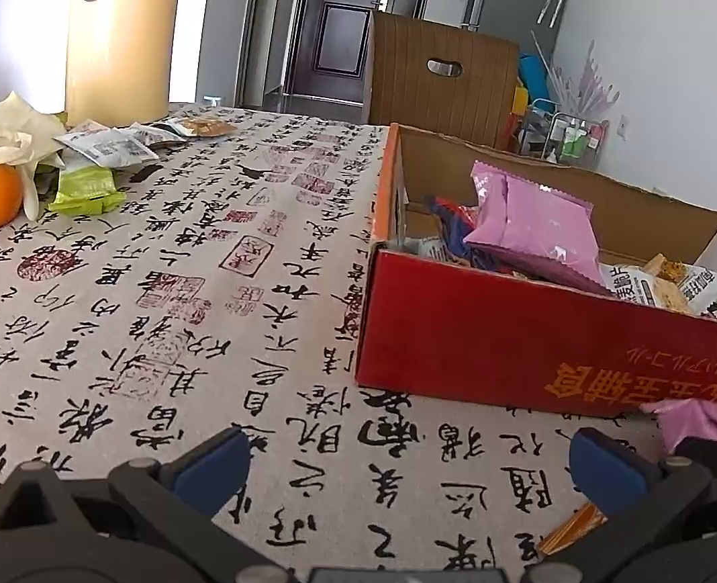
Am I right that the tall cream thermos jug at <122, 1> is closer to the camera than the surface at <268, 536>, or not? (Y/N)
N
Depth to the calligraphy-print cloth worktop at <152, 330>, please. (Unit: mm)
229 millimeters
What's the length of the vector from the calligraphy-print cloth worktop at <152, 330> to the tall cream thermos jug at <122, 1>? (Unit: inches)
16.8 inches
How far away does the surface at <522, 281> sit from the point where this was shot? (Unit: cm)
18.1 centimeters
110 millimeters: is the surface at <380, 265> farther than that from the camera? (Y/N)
Y
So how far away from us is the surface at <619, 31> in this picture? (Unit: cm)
177.9 centimeters
